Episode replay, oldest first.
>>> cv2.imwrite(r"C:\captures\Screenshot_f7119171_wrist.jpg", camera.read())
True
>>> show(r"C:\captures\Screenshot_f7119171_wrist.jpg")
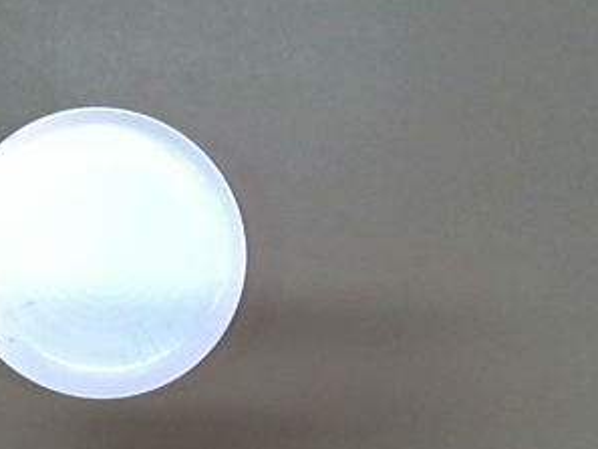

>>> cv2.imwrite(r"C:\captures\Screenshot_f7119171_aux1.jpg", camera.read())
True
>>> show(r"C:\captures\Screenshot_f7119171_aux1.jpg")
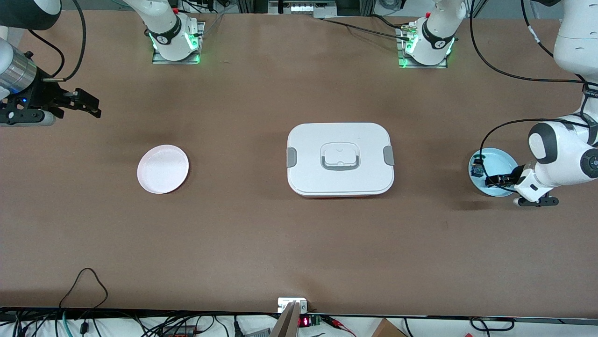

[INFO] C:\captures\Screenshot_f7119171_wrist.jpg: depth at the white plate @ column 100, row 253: 19.4 inches
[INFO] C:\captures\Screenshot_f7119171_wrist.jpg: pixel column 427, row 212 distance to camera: 20.6 inches
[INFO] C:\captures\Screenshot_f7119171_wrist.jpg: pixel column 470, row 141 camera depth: 20.6 inches
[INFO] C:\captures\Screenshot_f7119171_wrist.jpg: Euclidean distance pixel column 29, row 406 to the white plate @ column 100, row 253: 4.6 inches
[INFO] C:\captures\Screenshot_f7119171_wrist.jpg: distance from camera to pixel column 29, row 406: 19.6 inches
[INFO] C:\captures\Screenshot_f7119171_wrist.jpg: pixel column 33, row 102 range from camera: 19.1 inches
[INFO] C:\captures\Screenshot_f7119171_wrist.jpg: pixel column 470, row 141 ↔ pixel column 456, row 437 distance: 7.8 inches
